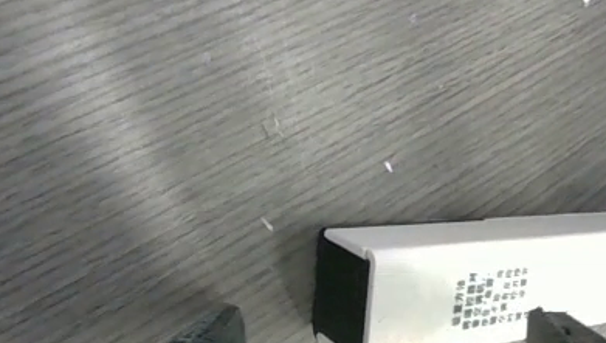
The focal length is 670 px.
<question>Pixel x=126, y=166 or pixel x=532, y=65: which one is farther away from the camera?</question>
<answer>Pixel x=532, y=65.</answer>
<question>Is the gap between the camera and pixel x=485, y=250 smaller than 3.4 inches? (Y/N)</question>
<answer>N.</answer>
<question>Tell me the distance from the camera to pixel x=104, y=270.</question>
<answer>Around 5.7 inches.</answer>
